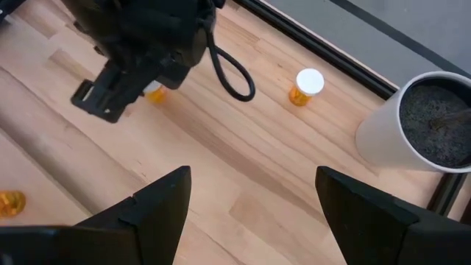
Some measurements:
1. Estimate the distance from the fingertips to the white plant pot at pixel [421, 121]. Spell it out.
three hundred eighteen millimetres
